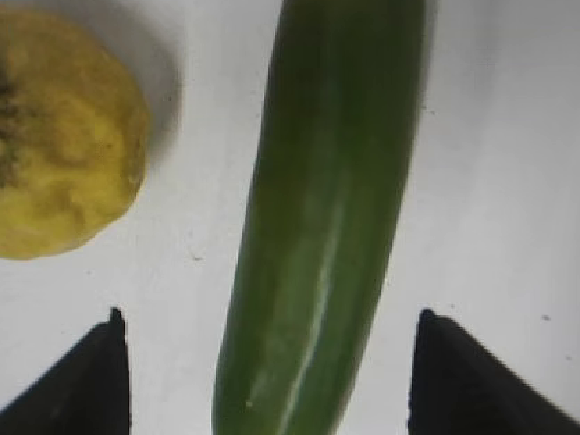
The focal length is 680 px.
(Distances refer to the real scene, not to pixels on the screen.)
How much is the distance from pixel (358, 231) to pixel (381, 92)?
around 3.6 centimeters
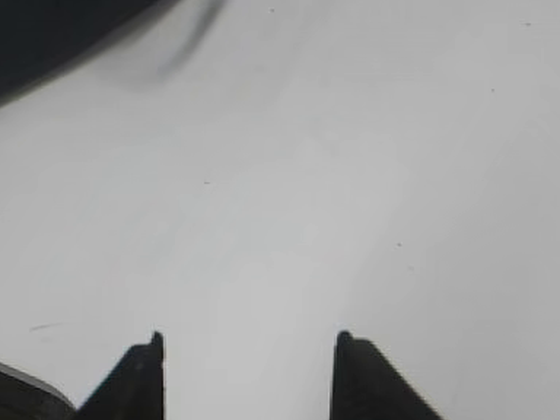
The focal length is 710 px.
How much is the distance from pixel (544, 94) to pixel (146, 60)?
around 25.5 centimeters
